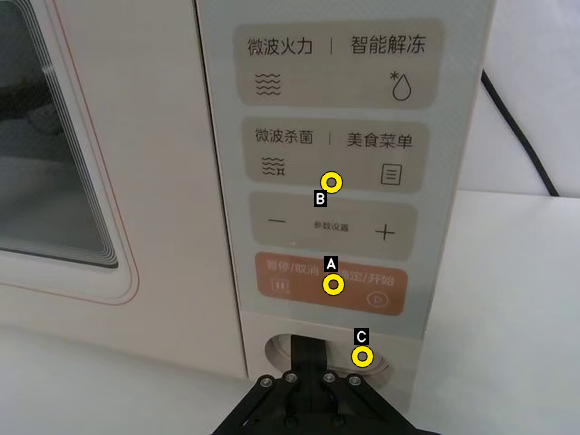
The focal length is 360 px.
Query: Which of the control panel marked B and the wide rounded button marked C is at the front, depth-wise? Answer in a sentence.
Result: In this photo, of the control panel marked B and the wide rounded button marked C, the one closer to the camera is the control panel.
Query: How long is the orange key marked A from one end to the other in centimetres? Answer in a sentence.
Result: In the real world, the longest dimension of the orange key marked A is about 5.8 cm.
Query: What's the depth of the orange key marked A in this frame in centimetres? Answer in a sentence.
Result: The depth of the orange key marked A is 13.8 cm.
